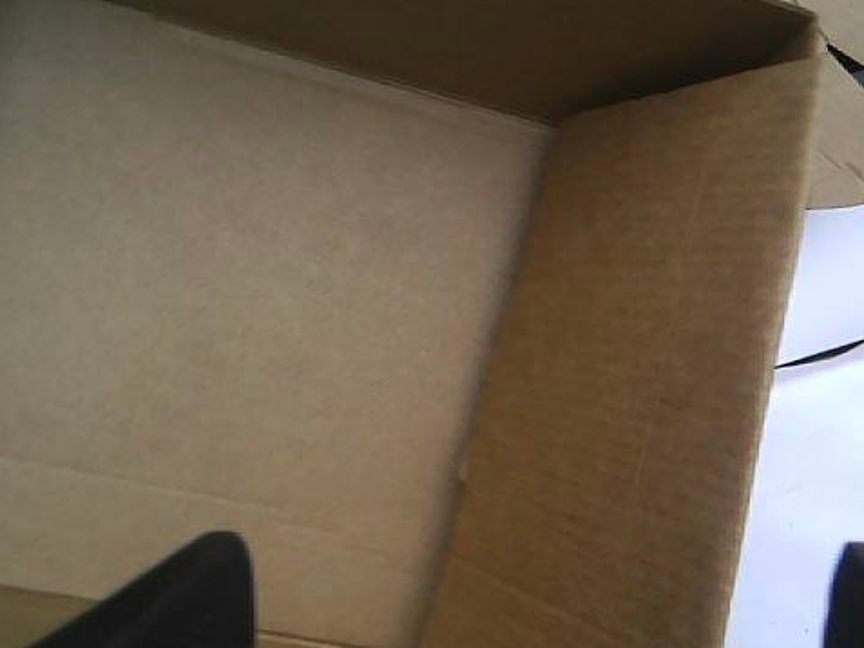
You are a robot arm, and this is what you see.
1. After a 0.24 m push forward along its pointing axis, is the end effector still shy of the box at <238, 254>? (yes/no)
no
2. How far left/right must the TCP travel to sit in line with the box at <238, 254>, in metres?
0.095 m left
